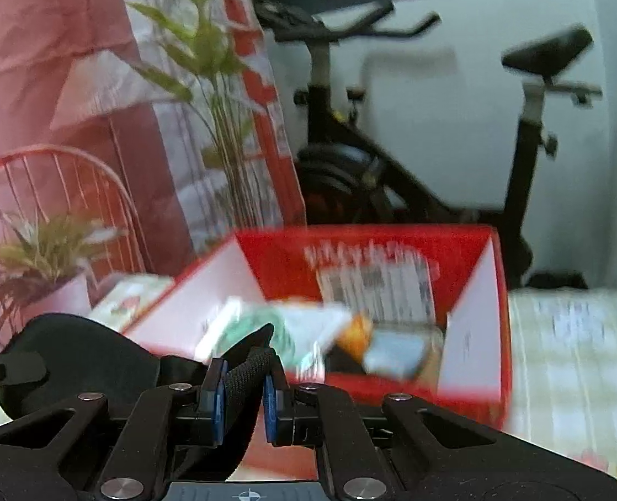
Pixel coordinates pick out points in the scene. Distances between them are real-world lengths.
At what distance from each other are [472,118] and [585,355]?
0.96m

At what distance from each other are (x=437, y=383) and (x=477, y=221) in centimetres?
57.3

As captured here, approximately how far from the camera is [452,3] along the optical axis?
1.03m

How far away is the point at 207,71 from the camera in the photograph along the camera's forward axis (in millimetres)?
849

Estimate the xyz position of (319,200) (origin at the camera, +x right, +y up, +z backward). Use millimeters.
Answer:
(34, 150, -1239)

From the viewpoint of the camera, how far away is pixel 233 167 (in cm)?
94.8

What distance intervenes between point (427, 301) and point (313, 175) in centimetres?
82.8

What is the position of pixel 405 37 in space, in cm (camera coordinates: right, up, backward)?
(30.8, 63.1, -109.1)

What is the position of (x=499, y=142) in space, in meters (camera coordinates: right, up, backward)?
(0.593, 0.329, -1.137)

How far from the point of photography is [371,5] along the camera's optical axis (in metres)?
1.20

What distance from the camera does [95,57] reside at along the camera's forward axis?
623 mm

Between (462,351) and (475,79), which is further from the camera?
(475,79)

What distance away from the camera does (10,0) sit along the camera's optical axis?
46.1 centimetres

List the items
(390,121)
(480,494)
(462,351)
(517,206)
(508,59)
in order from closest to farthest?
1. (480,494)
2. (462,351)
3. (508,59)
4. (517,206)
5. (390,121)

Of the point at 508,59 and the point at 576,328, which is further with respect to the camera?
the point at 508,59

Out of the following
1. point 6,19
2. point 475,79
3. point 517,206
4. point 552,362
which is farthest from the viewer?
point 475,79

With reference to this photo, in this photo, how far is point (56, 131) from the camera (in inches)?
23.00

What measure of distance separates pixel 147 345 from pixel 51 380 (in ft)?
0.47

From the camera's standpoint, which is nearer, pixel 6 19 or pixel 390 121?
pixel 6 19

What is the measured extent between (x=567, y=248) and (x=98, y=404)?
139.5cm

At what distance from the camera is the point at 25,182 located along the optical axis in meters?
0.55

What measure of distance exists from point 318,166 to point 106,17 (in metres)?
0.72

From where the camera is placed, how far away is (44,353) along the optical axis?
20.1cm
